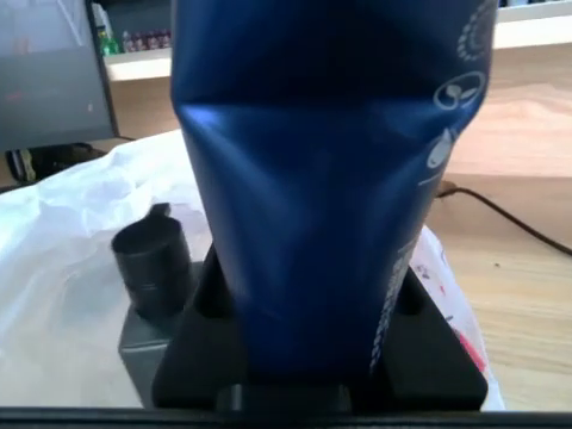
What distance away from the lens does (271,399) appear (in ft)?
0.208

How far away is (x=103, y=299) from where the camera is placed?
25.7cm

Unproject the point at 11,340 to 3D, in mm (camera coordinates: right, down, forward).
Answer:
(-147, 67, 199)

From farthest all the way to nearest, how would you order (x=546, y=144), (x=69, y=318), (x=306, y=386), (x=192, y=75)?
(x=546, y=144) → (x=69, y=318) → (x=306, y=386) → (x=192, y=75)

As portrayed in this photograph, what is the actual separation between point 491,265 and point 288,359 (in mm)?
317

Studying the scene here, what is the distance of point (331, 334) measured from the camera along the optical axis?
63 millimetres

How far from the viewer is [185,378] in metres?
0.067

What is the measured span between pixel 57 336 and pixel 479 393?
0.243 meters

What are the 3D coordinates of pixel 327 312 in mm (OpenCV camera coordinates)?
(6, 15, 61)

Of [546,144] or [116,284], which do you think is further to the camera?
[546,144]

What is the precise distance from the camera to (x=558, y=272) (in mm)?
317

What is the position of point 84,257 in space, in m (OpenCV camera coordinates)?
(-0.126, 0.027, 0.235)

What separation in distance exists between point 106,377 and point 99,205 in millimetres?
113

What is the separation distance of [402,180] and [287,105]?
0.056 feet

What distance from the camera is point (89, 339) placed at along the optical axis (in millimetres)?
249

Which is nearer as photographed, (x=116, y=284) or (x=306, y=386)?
(x=306, y=386)

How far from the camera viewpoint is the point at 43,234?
0.624ft

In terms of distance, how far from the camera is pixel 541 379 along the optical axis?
23.9 centimetres

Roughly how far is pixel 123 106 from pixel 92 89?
104mm

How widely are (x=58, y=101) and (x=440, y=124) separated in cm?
48.6

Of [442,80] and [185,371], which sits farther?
[185,371]

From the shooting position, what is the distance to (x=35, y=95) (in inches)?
16.81

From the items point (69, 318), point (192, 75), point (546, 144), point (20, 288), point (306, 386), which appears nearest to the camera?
point (192, 75)
